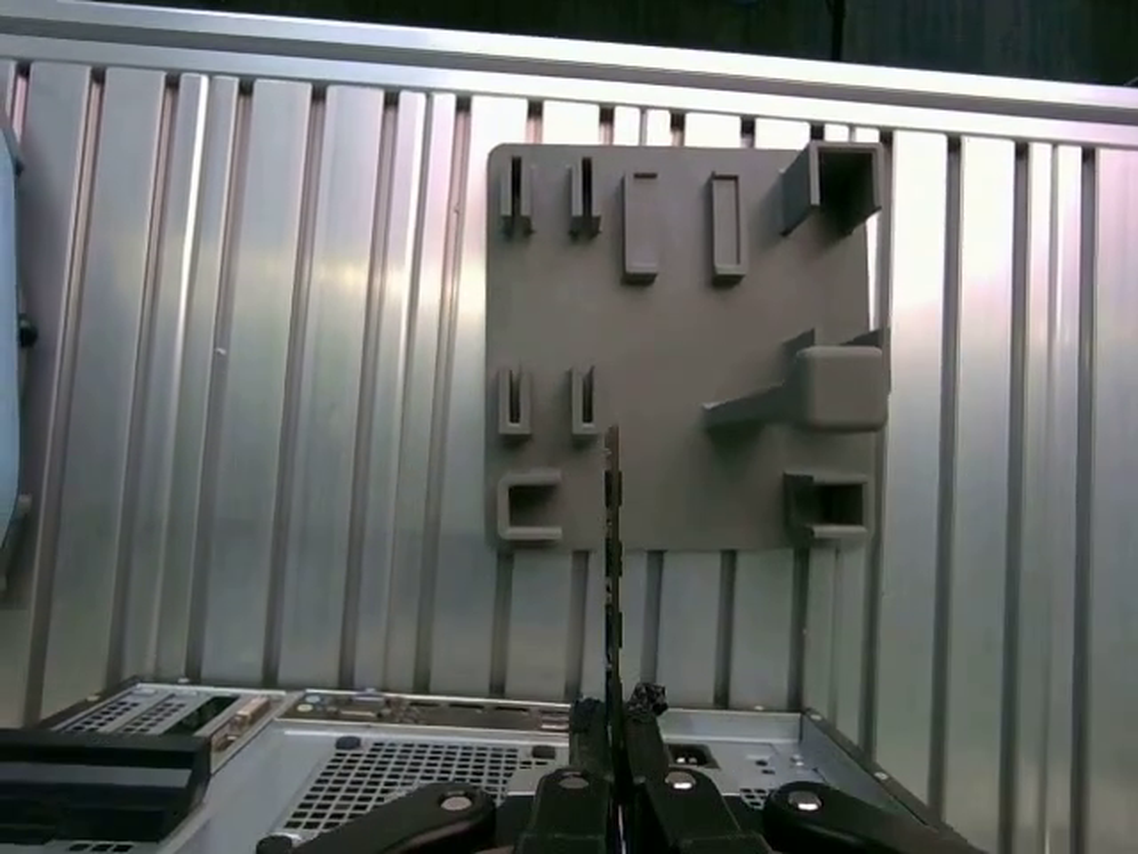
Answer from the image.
the grey moulded tray - width: 7.8 inches
depth reading for the grey moulded tray: 14.8 inches
